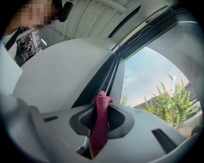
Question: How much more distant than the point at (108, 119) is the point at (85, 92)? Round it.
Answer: 0.06 meters.

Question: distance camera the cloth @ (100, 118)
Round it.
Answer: Maybe 0.08 meters.

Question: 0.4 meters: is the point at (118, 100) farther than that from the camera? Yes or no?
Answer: no

